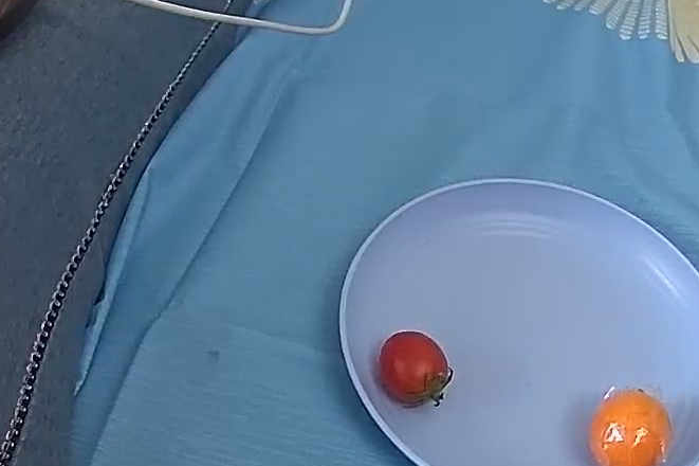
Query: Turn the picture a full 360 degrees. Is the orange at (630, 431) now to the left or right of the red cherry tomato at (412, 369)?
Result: Right
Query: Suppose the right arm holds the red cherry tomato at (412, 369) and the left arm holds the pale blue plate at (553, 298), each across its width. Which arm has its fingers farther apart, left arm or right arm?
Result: Left arm
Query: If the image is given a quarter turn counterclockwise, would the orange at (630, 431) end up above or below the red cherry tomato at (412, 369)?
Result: Above
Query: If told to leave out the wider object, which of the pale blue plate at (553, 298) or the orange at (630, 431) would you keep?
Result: The orange
